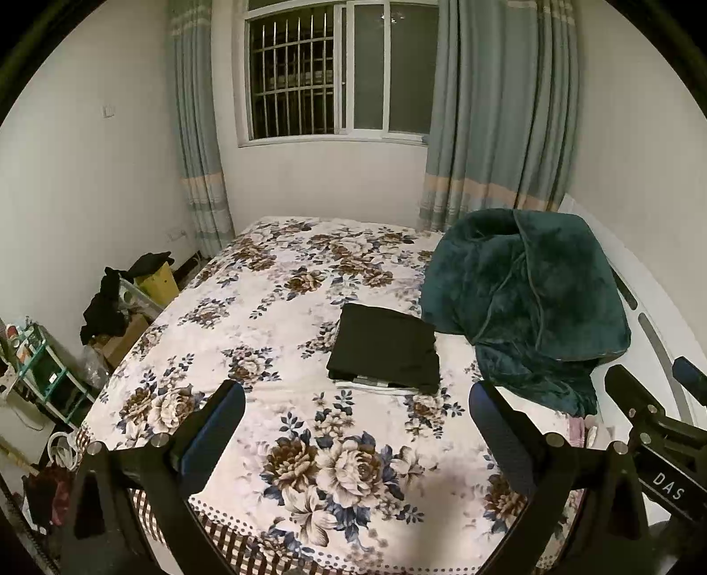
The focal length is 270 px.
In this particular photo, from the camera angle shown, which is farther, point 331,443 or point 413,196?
point 413,196

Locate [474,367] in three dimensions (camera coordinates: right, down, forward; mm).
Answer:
(392, 256, 796)

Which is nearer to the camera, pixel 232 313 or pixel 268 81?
pixel 232 313

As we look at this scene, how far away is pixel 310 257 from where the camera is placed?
4.243ft

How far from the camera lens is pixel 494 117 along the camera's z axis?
3.883 ft

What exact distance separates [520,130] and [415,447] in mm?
1644

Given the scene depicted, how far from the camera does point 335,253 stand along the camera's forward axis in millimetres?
1329

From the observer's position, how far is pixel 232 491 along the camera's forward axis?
0.468m

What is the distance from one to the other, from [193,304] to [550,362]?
1.378 meters

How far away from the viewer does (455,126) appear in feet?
4.278

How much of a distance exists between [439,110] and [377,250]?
0.918 meters

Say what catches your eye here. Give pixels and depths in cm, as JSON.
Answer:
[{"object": "bed", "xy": [273, 399], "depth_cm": 69.5}]

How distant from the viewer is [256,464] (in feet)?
1.761

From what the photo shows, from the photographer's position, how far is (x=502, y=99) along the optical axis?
3.706 feet

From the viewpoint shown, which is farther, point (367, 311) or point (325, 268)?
point (325, 268)

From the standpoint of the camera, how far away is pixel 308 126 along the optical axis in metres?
1.782

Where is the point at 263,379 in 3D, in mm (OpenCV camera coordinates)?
(-269, 272, 746)

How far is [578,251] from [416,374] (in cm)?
78.7
